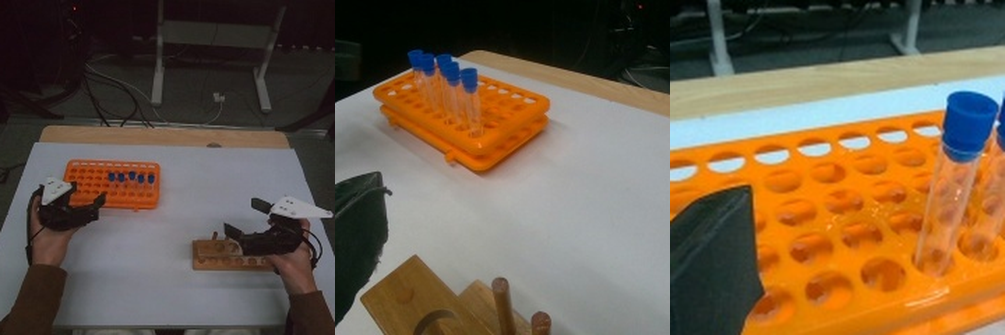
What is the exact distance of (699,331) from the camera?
2.95 inches

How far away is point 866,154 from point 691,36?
189.3 centimetres

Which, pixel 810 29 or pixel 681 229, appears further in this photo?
pixel 810 29

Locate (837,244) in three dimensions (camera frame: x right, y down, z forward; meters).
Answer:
(0.000, 0.032, 0.189)

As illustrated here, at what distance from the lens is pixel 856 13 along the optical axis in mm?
2241

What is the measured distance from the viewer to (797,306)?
0.540 feet

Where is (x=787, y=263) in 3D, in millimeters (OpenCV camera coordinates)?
(-19, 38, 180)

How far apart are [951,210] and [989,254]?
0.038 m

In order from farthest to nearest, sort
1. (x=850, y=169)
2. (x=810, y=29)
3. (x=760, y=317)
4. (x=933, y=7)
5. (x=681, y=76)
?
(x=933, y=7) → (x=810, y=29) → (x=681, y=76) → (x=850, y=169) → (x=760, y=317)

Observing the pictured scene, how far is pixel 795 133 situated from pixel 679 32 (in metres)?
1.916

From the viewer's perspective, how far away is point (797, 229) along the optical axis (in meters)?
0.195

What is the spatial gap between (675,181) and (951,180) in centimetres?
13.0

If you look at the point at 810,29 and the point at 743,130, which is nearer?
the point at 743,130

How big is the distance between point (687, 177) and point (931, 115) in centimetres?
14.1

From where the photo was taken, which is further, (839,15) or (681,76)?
(839,15)

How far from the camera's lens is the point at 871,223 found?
0.651 feet

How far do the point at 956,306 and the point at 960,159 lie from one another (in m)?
0.073

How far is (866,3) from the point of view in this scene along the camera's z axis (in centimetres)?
224.4

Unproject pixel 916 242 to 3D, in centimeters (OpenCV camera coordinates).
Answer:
(3.4, 3.2, 18.8)

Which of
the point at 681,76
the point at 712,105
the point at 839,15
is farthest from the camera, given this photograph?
the point at 839,15

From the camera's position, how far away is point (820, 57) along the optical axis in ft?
6.123

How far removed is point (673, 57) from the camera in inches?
71.49

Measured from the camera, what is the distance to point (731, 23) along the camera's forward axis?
78.76 inches
